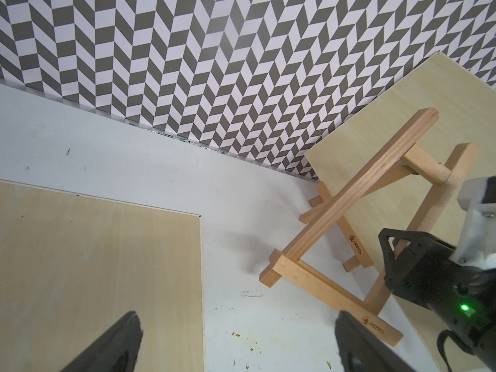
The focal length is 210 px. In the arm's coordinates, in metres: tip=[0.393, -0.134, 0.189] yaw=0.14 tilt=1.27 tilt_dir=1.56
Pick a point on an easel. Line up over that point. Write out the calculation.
Easel: at (340, 208)
Where the gripper would land: (145, 364)
Offset right in the picture ≈ 0.175 m
Offset up in the picture ≈ 0.139 m
Picture right, in the arm's axes = (cos(yaw), sin(yaw)) = (cos(0.14), sin(0.14)) = (0.990, 0.140)
Picture up, in the arm's axes = (-sin(yaw), cos(yaw)) = (-0.140, 0.990)
Move = offset right × picture right + offset up × picture up = 0.175 × (0.990, 0.140) + 0.139 × (-0.140, 0.990) = (0.154, 0.162) m
New position = tip + move = (0.393, -0.134) + (0.154, 0.162) = (0.547, 0.028) m
Length of the move = √(0.154² + 0.162²) = 0.224 m
Lined up to begin with (within 0.02 m)? 0.224 ≥ 0.02, so no
